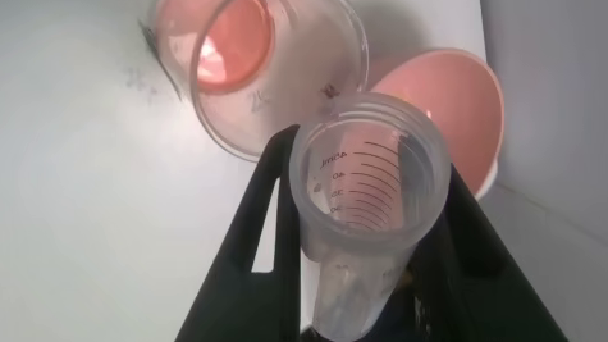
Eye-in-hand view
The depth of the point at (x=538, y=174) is 40.7 cm.
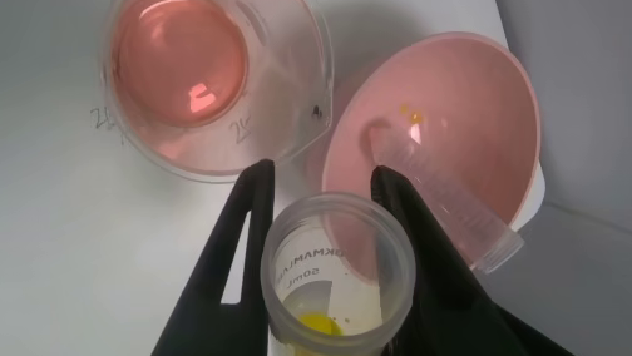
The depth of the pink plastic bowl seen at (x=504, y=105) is 26.2 cm.
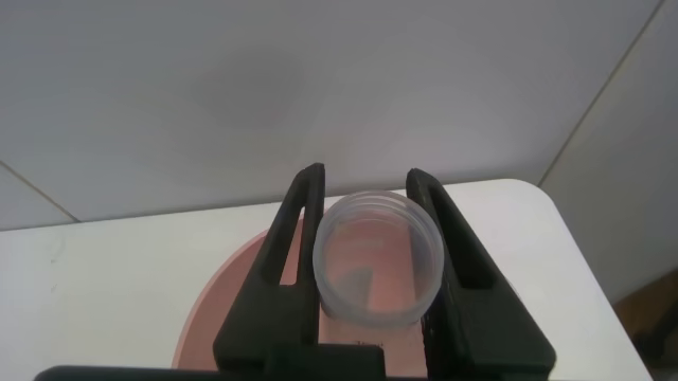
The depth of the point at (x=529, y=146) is 25.9 cm.
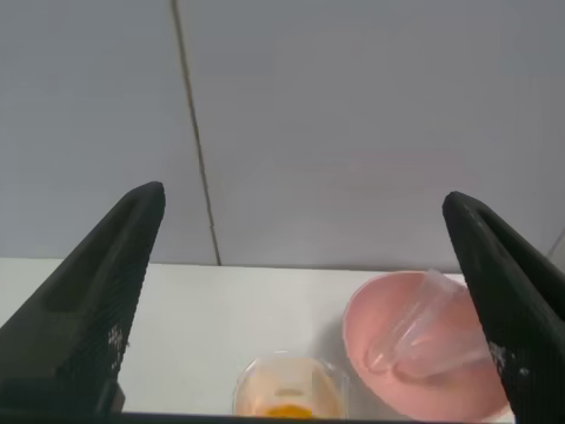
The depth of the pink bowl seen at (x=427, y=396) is 36.3 cm.
